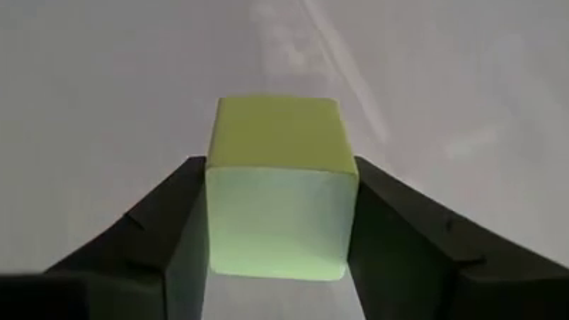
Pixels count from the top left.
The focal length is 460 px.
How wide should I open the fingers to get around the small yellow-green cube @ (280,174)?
29 millimetres.
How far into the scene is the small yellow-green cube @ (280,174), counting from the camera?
87 millimetres.
